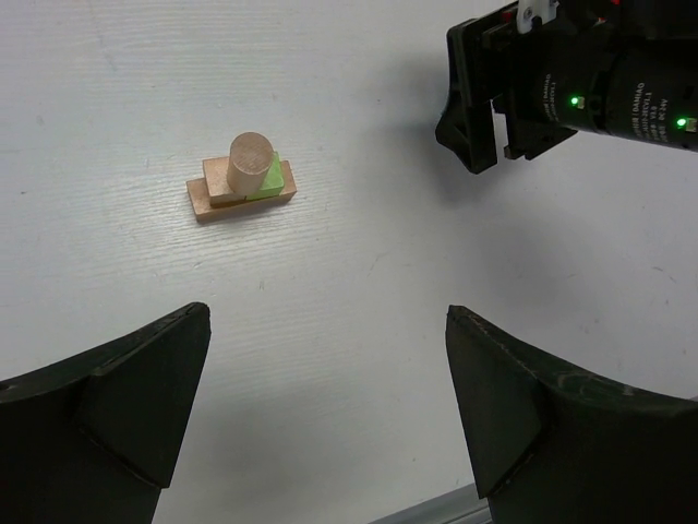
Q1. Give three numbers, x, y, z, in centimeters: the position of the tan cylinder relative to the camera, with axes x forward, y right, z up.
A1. [23.6, -4.9, 5.8]

